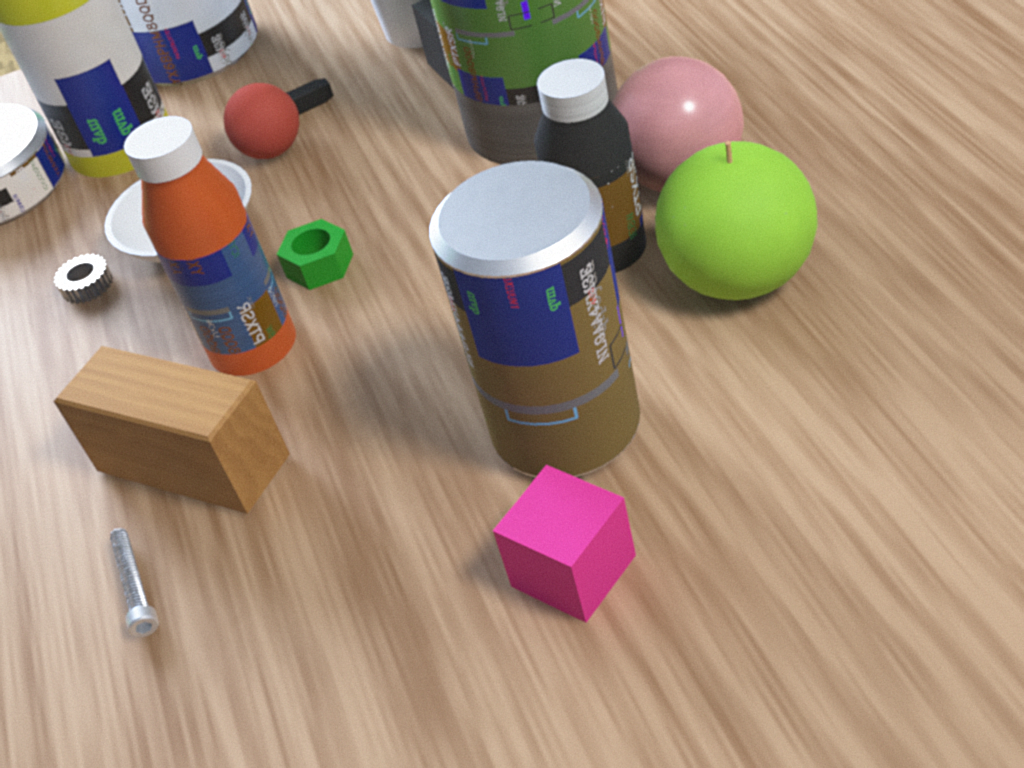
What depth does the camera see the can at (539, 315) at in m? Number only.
0.497
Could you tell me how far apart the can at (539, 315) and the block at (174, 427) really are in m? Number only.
0.170
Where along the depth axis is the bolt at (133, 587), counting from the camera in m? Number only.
0.559
